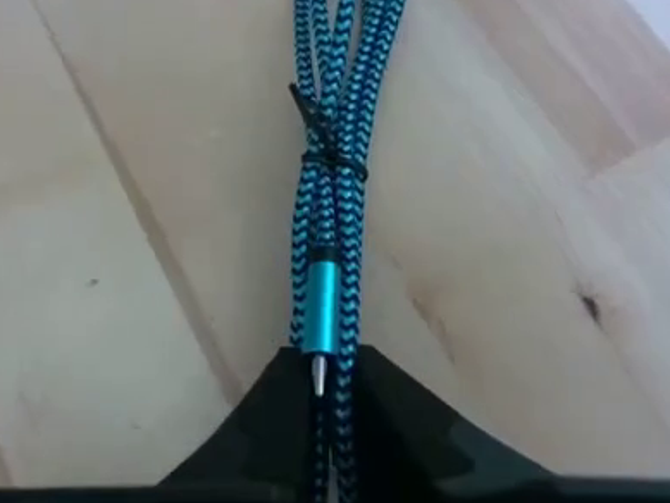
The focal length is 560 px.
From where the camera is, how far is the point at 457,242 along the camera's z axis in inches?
4.69

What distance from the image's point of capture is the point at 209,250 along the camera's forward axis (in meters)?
0.112

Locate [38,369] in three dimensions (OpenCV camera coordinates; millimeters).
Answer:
(-57, 23, 101)

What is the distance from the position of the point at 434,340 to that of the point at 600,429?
0.114 feet

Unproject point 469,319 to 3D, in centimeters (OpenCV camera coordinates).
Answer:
(2.6, 1.4, 11.4)

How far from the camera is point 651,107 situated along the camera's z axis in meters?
0.135

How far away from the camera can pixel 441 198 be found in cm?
12.2

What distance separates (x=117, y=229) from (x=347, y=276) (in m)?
0.049

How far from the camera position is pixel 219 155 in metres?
0.119

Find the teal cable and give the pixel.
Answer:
[333,169]

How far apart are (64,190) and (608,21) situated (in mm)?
131

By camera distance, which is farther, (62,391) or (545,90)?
(545,90)

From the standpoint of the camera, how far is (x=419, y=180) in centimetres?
12.3

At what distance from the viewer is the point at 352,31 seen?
0.417 feet

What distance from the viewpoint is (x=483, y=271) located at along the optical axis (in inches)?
4.63

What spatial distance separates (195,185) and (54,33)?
0.051m

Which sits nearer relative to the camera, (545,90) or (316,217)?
(316,217)
